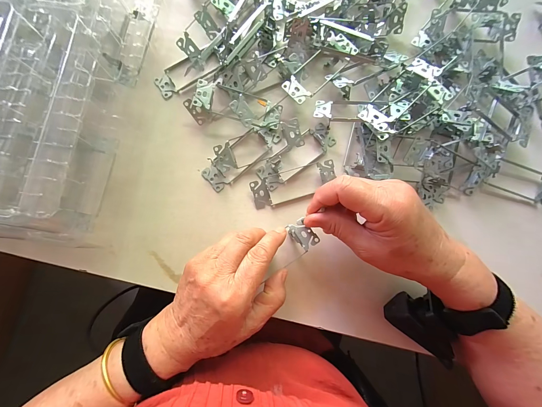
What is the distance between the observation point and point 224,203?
302 mm

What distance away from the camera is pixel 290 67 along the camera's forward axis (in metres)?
0.300

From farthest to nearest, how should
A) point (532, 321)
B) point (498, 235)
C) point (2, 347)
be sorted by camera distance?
point (2, 347) > point (498, 235) > point (532, 321)

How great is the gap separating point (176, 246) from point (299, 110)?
0.231 meters

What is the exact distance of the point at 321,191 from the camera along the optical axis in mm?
225

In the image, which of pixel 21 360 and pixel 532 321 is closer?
pixel 532 321

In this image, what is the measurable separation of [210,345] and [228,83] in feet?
0.949

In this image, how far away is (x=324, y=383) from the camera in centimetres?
26.4

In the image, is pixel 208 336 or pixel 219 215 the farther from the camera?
pixel 219 215

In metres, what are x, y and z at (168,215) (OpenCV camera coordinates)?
(-0.125, 0.015, 0.300)

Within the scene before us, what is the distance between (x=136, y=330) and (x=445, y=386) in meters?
0.474

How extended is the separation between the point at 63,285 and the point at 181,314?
1202 mm

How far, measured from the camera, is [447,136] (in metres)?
0.310

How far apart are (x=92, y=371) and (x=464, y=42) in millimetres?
556

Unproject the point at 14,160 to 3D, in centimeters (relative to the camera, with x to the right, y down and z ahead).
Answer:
(-22.9, -3.9, 21.8)

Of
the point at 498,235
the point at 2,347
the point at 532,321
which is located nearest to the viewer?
the point at 532,321

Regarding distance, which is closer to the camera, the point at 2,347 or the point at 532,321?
the point at 532,321

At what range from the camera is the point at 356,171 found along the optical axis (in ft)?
0.988

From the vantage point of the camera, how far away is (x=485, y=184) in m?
0.301

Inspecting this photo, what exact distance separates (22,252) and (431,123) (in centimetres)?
52.0

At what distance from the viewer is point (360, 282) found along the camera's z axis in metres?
0.285

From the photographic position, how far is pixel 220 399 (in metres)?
0.177

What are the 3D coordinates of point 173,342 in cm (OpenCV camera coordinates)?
(-8.9, 12.7, 22.4)
